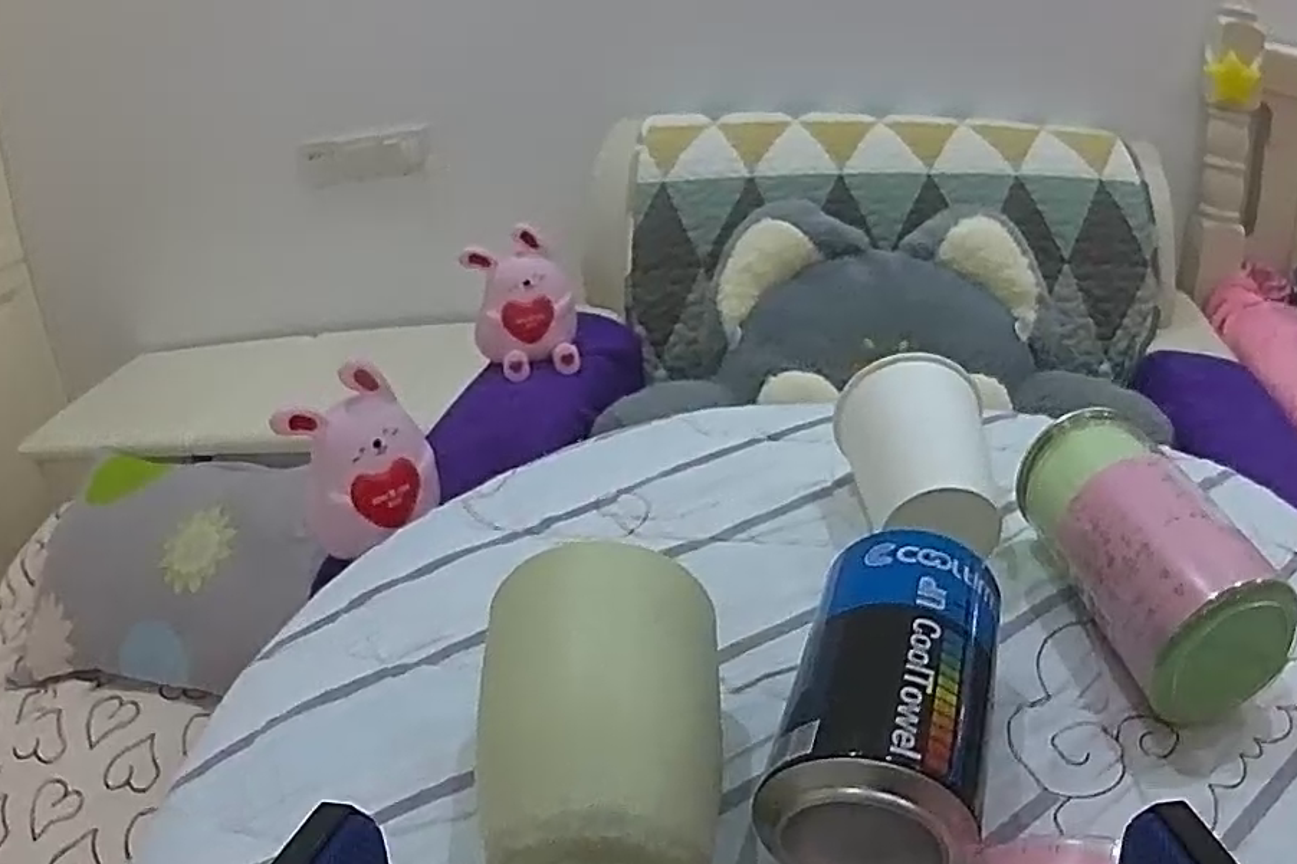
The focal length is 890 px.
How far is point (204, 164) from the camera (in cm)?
122.5
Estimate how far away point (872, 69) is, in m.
1.057
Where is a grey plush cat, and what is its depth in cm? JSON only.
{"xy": [810, 299], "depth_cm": 92.0}
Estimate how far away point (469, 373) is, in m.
1.207
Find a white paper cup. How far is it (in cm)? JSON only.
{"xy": [906, 423], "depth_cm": 37.0}
